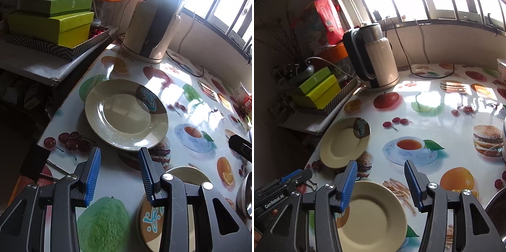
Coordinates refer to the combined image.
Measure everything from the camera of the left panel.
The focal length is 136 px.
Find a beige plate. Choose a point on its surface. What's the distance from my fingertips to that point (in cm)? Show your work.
Where the fingertips would meet: pixel (117, 152), depth ~ 13.1 cm
Beige plate: pixel (125, 115), depth ~ 23.3 cm
Forward = object depth - fingertip depth = 23.3 - 13.1 = 10.2 cm
Right of the fingertips ~ 1.4 cm
Down from the fingertips ~ -3.7 cm
Total distance = sqrt(forward**2 + right**2 + down**2) = sqrt(10.2**2 + 1.4**2 + (-3.7)**2) = 10.9 cm
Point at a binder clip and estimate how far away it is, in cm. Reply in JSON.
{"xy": [35, 163], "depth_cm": 15.3}
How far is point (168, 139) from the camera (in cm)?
23.5
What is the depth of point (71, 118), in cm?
21.0
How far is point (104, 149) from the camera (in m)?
0.196
